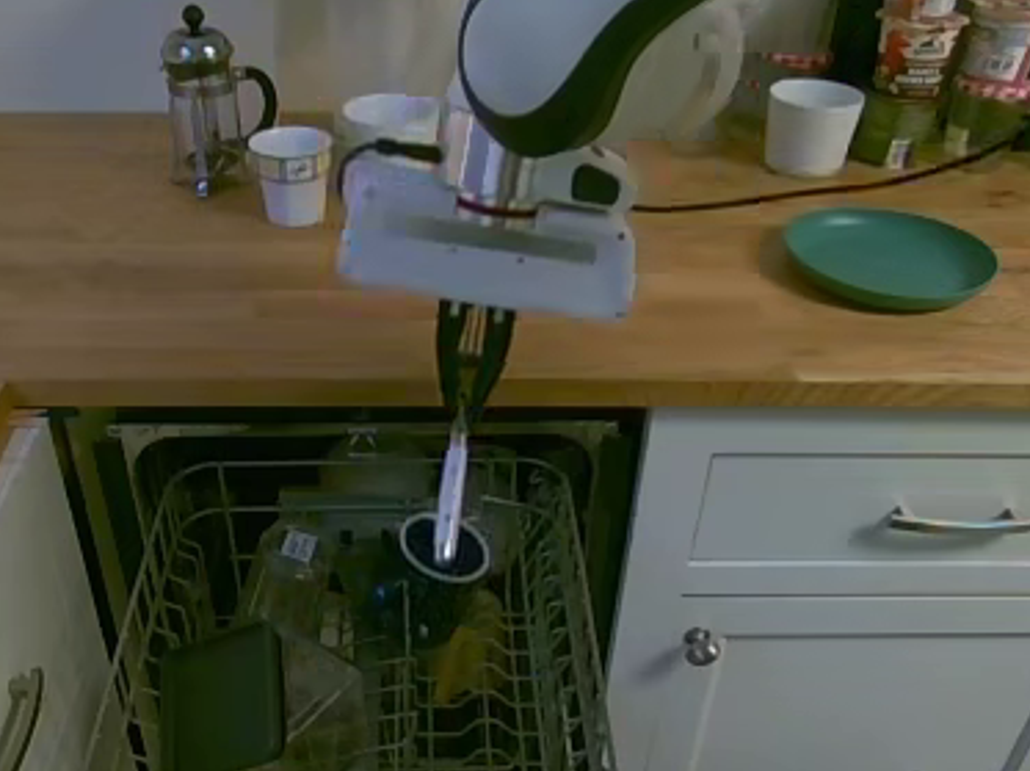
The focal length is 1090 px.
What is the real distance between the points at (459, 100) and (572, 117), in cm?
15.5
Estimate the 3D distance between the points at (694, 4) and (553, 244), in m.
0.228
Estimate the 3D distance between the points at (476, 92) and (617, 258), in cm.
19.1
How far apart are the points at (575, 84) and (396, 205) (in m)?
0.208
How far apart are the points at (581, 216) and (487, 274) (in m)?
0.073
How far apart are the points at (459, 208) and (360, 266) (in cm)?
7.8
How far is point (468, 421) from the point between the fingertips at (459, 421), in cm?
1.4
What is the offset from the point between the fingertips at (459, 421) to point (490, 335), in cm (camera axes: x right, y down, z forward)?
1.9, -5.7, -4.4
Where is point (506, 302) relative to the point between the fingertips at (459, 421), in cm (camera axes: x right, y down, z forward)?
2.9, -7.6, -6.3
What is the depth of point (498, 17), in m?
0.541
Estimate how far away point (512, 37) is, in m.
0.537
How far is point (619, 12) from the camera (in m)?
0.510
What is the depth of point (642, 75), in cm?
55.0
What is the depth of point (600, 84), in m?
0.531
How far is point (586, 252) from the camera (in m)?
0.723
